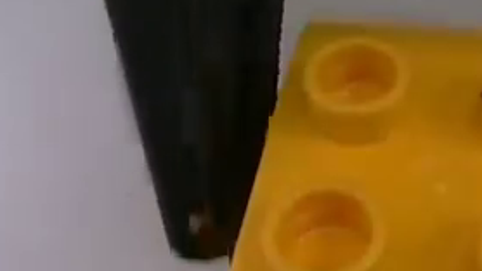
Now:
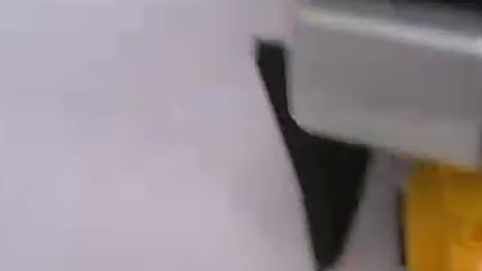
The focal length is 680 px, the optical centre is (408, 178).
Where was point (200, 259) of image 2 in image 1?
out of view
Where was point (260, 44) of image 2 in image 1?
moved
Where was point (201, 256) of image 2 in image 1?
out of view
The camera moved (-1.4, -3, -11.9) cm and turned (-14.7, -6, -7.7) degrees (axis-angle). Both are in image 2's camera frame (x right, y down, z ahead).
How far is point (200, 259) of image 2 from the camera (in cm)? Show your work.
In image 1: out of view, so can't triangulate
Depth by eye ≈ 23.4 cm
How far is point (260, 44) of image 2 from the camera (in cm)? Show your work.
In image 1: it moved, so can't triangulate
Depth by eye ≈ 19.0 cm
